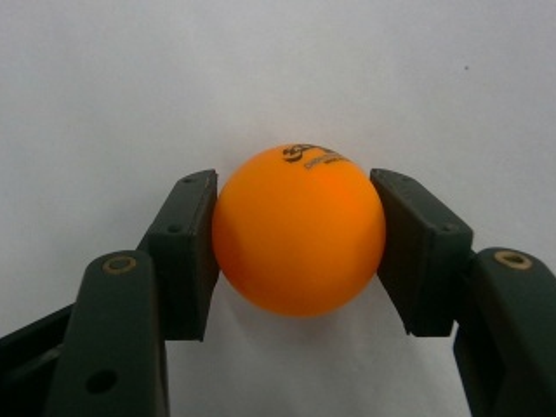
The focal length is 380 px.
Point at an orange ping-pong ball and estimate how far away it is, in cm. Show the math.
Location: (297, 230)
Edges: (238, 169), (360, 291)
Size in the image = sqrt((360 - 238)^2 + (291 - 169)^2) = 173 px
Physical size ≈ 3.9 cm
Depth = focal length * physical size / size in the image = 380 * 3.9 / 173 = 8.6 cm
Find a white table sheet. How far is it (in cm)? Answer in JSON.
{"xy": [72, 86], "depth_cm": 11.3}
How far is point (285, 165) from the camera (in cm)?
8.6
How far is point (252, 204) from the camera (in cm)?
8.4
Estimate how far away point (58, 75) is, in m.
0.11
